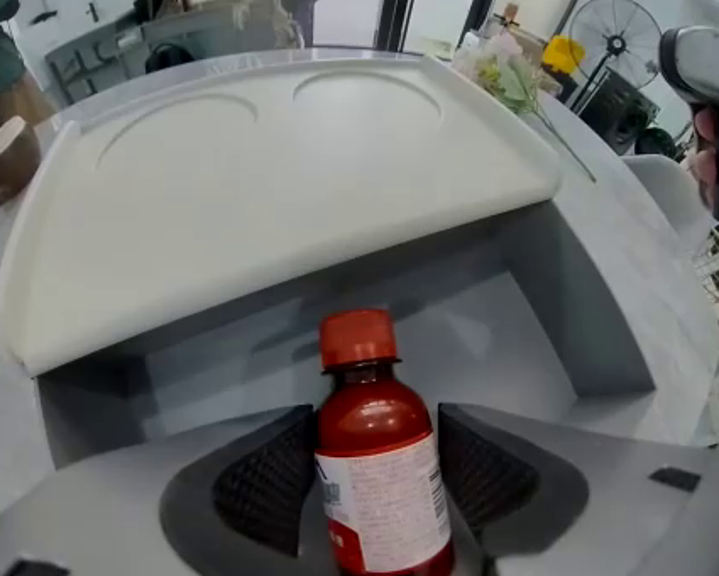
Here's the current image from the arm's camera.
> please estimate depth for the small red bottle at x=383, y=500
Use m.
0.070 metres or so.
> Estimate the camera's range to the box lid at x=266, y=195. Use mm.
Maybe 83 millimetres.
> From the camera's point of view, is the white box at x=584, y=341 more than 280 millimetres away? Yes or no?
no
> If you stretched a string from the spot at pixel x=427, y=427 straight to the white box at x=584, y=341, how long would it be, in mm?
It's about 112 millimetres.
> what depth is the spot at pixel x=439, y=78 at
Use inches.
5.4 inches.
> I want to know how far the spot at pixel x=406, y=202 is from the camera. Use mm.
88 millimetres, roughly.
